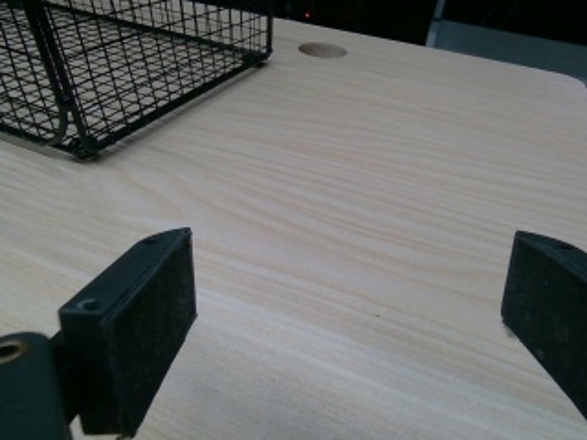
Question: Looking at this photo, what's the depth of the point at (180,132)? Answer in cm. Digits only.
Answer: 25.7

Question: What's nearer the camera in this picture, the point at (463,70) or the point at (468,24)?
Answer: point at (463,70)

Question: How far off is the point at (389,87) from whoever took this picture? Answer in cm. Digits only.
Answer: 33.9

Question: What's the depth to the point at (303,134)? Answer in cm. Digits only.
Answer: 26.4

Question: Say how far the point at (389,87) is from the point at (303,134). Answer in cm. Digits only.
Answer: 12.2

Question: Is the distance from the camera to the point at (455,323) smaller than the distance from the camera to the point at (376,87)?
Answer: Yes.

